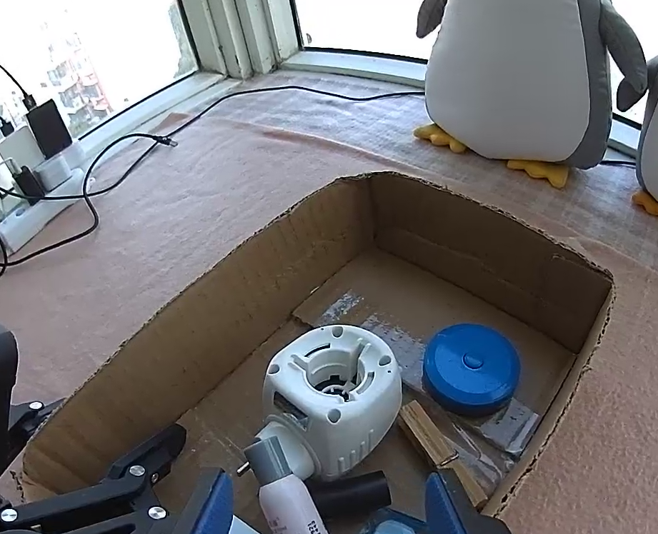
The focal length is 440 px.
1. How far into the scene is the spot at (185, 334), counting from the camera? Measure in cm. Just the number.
21.9
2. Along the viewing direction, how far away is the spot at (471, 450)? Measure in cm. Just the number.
19.0
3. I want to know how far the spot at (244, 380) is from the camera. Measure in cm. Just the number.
24.1
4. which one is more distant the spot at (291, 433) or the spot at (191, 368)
spot at (191, 368)
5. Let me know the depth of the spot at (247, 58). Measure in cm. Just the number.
63.2
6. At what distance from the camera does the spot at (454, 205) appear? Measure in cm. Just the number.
24.1
